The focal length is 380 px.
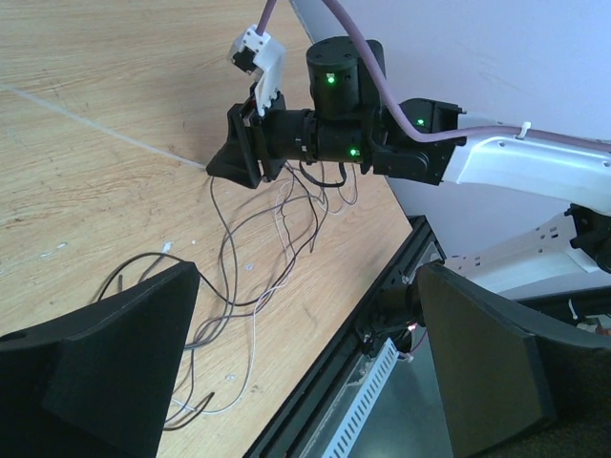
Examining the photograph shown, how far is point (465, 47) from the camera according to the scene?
2.313ft

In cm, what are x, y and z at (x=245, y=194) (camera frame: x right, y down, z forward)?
(-8.7, -5.1, 54.2)

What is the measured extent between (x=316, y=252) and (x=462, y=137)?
31.9 centimetres

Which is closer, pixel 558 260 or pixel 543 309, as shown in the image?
pixel 558 260

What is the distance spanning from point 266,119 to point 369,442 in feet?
1.617

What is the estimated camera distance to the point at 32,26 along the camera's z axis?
399 millimetres

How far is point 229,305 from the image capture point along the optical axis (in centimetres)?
47.0

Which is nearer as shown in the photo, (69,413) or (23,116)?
(69,413)

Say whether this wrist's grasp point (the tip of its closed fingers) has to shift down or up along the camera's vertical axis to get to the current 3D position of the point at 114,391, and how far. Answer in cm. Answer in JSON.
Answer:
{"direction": "down", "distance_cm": 2.0}

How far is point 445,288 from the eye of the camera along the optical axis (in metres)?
0.120

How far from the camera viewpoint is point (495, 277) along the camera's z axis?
0.494 m

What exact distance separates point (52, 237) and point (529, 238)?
0.536 metres

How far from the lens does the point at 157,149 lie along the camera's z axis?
0.463 meters

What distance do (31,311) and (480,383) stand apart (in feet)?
1.219

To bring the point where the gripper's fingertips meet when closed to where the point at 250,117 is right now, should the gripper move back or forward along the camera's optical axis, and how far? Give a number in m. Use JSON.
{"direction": "forward", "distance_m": 0.237}

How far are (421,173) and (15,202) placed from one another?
1.263 ft

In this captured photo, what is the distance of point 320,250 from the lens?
0.618 m

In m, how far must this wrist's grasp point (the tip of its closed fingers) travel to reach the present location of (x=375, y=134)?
0.250

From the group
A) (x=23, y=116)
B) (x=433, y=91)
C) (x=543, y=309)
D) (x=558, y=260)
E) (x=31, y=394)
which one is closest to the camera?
(x=31, y=394)

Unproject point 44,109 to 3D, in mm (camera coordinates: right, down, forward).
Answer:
(-272, -125, 383)

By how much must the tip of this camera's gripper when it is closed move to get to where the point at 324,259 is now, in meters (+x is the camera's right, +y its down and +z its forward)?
(0.036, 0.031, 0.470)

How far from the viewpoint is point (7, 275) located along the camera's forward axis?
0.323 meters

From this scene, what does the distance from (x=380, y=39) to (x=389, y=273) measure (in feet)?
1.598

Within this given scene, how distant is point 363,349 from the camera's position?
611mm

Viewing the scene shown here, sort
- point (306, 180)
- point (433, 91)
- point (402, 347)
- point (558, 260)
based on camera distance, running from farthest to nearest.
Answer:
point (433, 91), point (402, 347), point (306, 180), point (558, 260)

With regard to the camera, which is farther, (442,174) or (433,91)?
(433,91)

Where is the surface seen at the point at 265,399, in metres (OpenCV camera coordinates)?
(-0.051, 0.213, 0.467)
